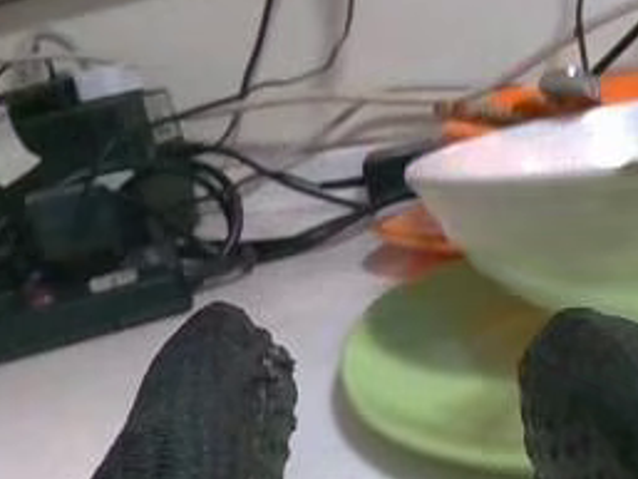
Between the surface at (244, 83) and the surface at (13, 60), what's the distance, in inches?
7.2in
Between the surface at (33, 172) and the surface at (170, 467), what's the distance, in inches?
25.7in
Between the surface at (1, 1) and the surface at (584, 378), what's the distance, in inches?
32.8in
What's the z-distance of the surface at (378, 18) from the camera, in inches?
29.8in
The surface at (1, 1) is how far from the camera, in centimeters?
84.3cm
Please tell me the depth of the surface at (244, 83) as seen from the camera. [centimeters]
79.9cm
